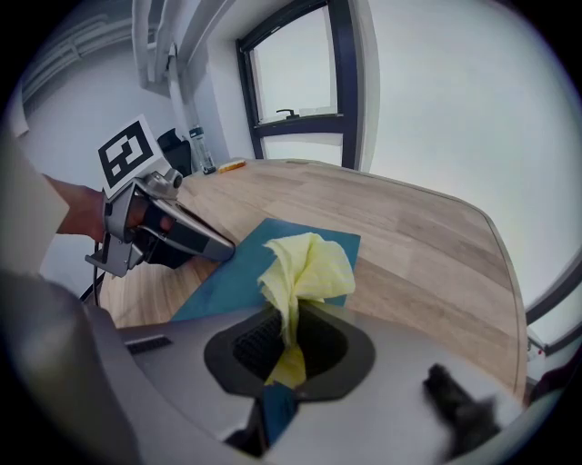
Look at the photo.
estimated 3D distance, the yellow cloth at (308, 265) to the spot at (392, 273) (mm) = 104
deeper of the spot at (316, 331) and the yellow cloth at (308, 265) = yellow cloth at (308, 265)
farther from camera (the spot at (225, 265) vs the spot at (215, 204)) = spot at (215, 204)
nearest pick (the spot at (376, 123), the spot at (232, 301)) = spot at (232, 301)
proximity winner the spot at (276, 107) vs the spot at (392, 273) = spot at (392, 273)
